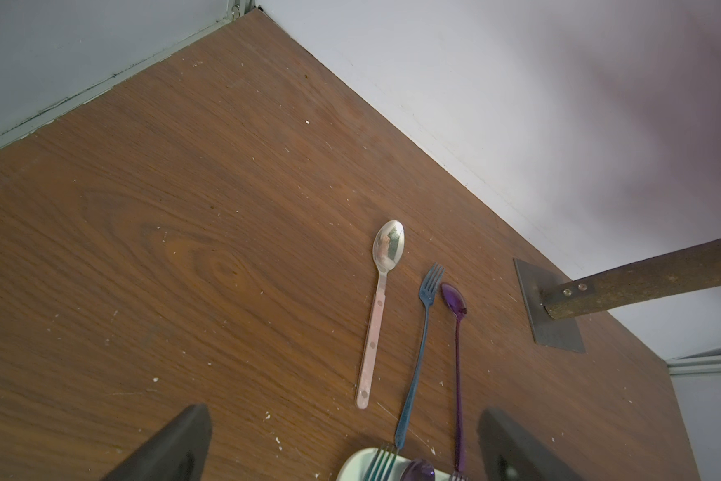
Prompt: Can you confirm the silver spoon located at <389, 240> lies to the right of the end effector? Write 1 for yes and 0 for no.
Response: 1

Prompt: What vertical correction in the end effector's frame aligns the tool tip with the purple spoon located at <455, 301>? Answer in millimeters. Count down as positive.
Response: 144

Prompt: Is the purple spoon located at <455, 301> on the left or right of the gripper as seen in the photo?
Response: right

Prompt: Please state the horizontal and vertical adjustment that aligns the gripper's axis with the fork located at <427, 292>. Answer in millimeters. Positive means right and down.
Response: 121, 132

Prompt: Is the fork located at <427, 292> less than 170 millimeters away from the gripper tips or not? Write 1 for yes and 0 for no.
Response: 0

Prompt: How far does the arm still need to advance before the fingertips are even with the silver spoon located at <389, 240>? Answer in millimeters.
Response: 273

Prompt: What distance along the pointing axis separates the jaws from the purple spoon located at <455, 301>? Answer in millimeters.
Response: 260

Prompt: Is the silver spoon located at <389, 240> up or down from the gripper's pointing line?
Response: down

